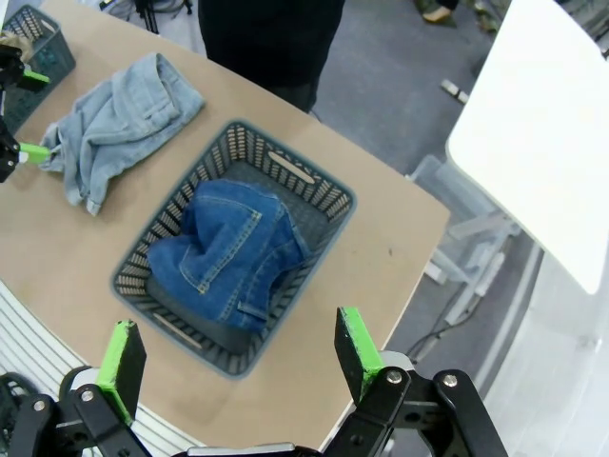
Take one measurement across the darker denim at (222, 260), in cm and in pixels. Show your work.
Actual size ~ 19.4 cm
Endpoints: (192, 310), (266, 190)
Apparent size = sqrt((266 - 192)**2 + (310 - 190)**2) = 141 px
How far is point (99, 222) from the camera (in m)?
0.53
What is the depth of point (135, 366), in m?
0.11
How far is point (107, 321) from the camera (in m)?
0.51
